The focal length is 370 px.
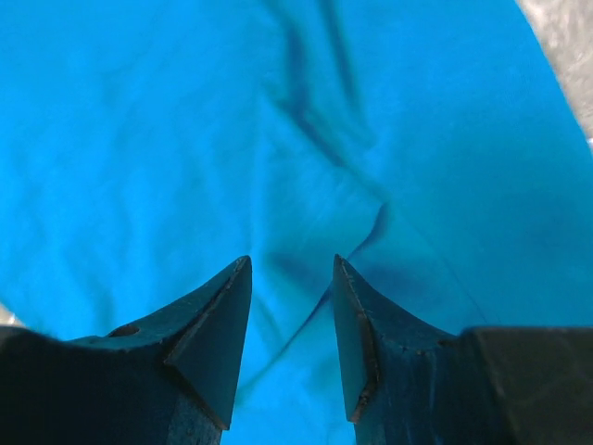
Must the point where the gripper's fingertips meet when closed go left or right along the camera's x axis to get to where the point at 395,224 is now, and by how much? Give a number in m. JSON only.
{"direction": "right", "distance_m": 0.044}

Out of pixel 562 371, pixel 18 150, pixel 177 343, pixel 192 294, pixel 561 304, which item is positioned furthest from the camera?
pixel 18 150

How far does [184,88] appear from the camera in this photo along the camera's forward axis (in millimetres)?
160

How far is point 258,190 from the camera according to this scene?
0.552 feet

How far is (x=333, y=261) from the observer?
0.172 meters

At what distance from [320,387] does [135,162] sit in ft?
0.502

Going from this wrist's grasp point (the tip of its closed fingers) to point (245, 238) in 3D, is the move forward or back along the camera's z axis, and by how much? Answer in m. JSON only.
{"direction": "forward", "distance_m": 0.031}

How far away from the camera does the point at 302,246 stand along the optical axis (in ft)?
0.567

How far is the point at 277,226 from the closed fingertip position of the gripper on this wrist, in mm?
29

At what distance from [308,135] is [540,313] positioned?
0.123 meters

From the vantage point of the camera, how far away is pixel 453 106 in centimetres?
13.4

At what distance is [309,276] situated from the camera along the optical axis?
0.583 ft

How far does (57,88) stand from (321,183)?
0.139m

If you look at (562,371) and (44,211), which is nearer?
(562,371)

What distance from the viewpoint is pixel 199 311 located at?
90 mm

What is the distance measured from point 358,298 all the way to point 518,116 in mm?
90

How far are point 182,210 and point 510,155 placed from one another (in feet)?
0.486

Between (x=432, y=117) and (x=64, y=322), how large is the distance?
0.254 metres

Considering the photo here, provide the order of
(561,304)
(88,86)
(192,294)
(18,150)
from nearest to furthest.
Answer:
(192,294) → (561,304) → (88,86) → (18,150)

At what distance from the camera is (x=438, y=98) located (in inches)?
5.27

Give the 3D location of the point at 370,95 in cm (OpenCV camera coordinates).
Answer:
(2.5, -4.8, 13.9)

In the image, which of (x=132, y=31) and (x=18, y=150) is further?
(x=18, y=150)

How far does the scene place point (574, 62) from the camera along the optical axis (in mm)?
122

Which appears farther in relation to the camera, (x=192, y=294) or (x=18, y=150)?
(x=18, y=150)

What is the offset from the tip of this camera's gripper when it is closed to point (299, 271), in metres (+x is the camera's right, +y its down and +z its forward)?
(0.003, 0.006, 0.029)

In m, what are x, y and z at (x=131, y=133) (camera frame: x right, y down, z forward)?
(-0.084, -0.042, 0.176)

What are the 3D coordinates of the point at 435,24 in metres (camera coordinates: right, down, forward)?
(0.046, -0.068, 0.126)
